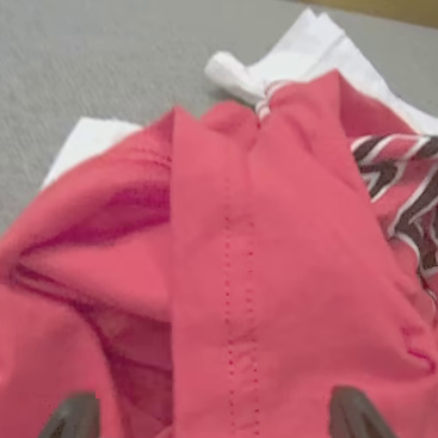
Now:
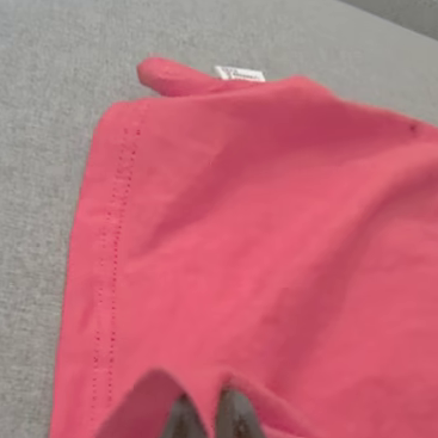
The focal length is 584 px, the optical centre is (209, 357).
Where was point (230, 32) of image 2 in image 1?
out of view
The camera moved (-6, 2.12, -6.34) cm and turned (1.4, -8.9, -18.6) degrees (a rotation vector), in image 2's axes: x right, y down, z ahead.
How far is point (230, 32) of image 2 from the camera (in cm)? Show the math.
Same point in image 1: out of view, so can't triangulate
Estimated depth ≈ 30.2 cm
